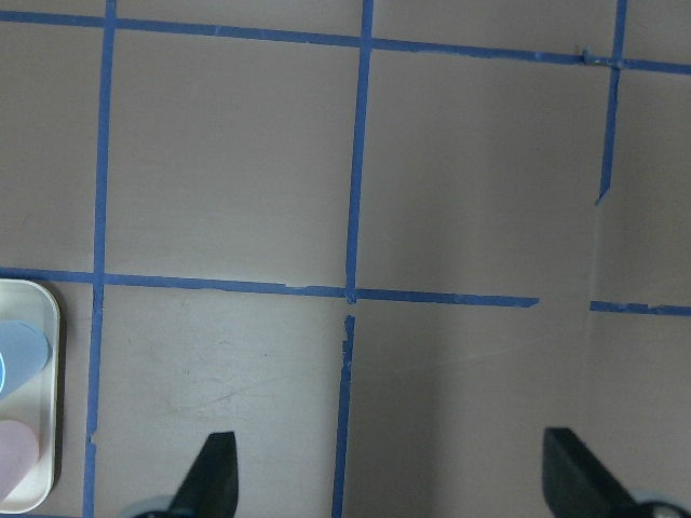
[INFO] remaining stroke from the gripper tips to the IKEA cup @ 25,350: 25.9 cm
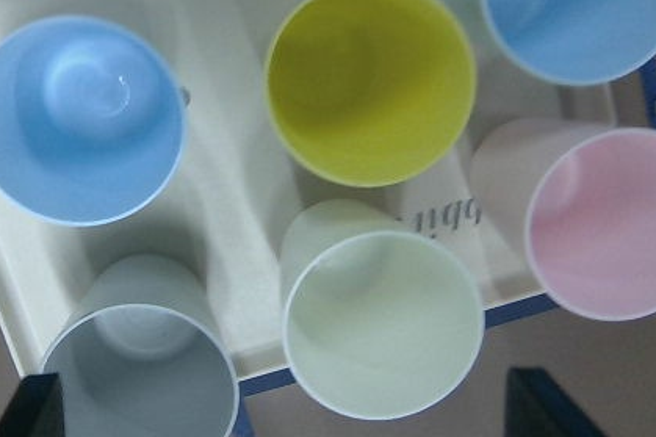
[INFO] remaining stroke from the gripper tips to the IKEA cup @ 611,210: 13.5 cm
